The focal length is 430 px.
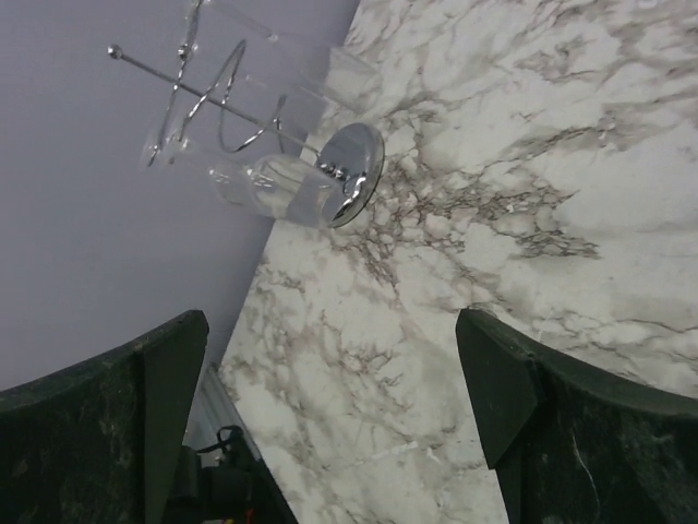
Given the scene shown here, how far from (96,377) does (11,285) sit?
69.1cm

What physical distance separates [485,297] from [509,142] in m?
0.145

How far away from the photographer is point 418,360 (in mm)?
407

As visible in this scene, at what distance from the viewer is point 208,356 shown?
0.798 m

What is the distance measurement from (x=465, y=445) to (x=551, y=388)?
29.2 centimetres

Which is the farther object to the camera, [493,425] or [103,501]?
[493,425]

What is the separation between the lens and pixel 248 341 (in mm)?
709

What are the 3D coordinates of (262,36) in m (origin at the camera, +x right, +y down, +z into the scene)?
(-0.147, -0.376, 0.706)

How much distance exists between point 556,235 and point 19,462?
1.123ft

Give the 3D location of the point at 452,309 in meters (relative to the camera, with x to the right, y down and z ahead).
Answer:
(0.092, 0.041, 0.392)

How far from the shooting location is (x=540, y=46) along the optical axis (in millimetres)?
393

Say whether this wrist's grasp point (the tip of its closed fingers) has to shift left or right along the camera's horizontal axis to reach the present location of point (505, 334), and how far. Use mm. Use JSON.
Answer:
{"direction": "right", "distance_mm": 48}

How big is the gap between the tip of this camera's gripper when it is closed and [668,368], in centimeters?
22.4

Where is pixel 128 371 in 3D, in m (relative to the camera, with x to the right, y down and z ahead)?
(-0.050, 0.024, 0.095)

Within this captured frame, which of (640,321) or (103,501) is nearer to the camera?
(103,501)

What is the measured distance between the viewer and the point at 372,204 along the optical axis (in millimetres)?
535

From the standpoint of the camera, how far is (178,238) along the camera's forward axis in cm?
71.8

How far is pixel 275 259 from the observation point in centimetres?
70.9

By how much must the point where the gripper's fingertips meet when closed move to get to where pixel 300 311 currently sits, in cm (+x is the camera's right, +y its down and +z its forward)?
(-6.4, 4.8, 45.1)

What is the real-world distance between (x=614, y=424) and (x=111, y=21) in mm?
752

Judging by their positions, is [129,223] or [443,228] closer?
[443,228]

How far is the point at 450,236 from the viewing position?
0.417 meters

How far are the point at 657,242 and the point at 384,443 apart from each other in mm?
284

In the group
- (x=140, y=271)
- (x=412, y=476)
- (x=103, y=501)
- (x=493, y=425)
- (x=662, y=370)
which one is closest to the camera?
(x=103, y=501)

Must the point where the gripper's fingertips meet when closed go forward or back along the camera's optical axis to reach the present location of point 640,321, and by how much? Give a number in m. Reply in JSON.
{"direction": "forward", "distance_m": 0.120}

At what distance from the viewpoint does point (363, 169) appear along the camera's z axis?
1.790ft

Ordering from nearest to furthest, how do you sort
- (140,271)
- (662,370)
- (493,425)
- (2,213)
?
(493,425)
(662,370)
(2,213)
(140,271)
